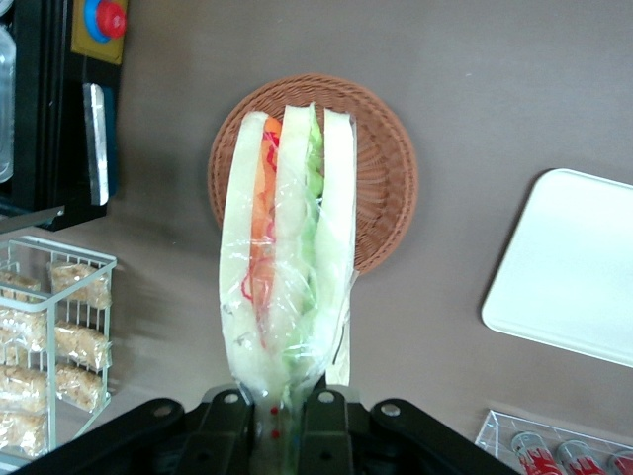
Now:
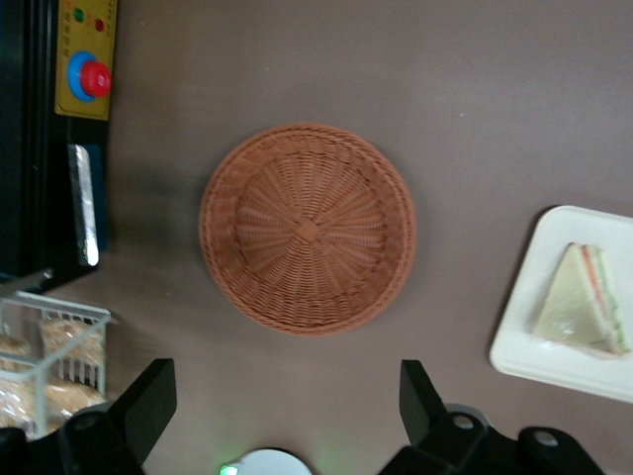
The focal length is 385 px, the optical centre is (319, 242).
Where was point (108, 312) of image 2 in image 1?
[114, 258]
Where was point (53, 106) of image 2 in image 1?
[70, 43]
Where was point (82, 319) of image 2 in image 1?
[89, 263]
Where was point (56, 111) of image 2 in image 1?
[73, 49]
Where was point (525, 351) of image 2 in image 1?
[515, 310]
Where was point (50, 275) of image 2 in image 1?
[63, 212]
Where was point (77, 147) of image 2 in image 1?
[92, 86]
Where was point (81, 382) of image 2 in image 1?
[86, 325]
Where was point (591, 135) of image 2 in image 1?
[593, 99]
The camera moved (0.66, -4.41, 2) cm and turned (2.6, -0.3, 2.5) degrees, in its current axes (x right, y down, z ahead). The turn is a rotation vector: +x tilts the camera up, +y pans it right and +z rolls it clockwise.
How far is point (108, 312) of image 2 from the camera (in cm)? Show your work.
Match in image 1: (114, 258)
Lens distortion: small
Corrected for the turn = (114, 258) rotated by (-2.6, 0.3, -2.5) degrees = (117, 284)
Shift in y = 284 - 312 = -28 px
Pixels from centre = 284 - 242 = 42 px
Depth = (focal length * move down - pixels from centre * move ahead) / shift = (385 * (-4.41) - 42 * 2) / (-28) = (-1697.85 - 84) / (-28) = -1781.85 / (-28) = 63.6 cm
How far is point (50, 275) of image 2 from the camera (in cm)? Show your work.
Match in image 1: (63, 212)
Lens distortion: small
Corrected for the turn = (63, 212) rotated by (-2.6, 0.3, -2.5) degrees = (66, 241)
Shift in y = 241 - 275 = -34 px
Pixels from centre = 241 - 242 = -1 px
Depth = (focal length * move down - pixels from centre * move ahead) / shift = (385 * (-4.41) - (-1) * 2) / (-34) = (-1697.85 - (-2)) / (-34) = -1695.85 / (-34) = 49.9 cm
